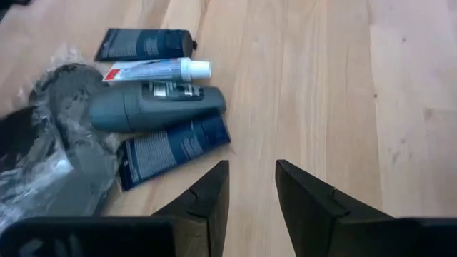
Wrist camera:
Looking across the image horizontally, which side of the gripper fingers is the white tube on?
a: right
b: left
b
Is rightward gripper motion going to take it away from the grey bottle?
a: Yes
b: No
a
